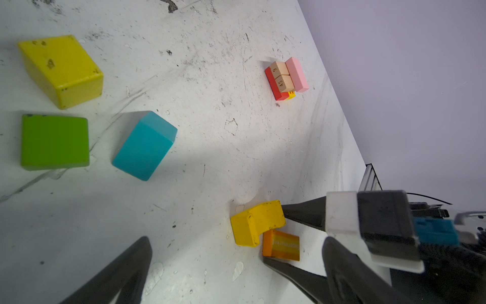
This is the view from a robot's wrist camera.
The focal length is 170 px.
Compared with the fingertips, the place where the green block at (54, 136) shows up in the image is higher.
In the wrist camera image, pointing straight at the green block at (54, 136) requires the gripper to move up.
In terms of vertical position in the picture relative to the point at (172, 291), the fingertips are further up.
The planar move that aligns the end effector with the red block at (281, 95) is 8 cm right and 3 cm up.
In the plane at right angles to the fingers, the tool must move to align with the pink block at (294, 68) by 11 cm right and 7 cm up.
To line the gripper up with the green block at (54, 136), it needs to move 12 cm left.
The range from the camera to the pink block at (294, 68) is 32 cm.
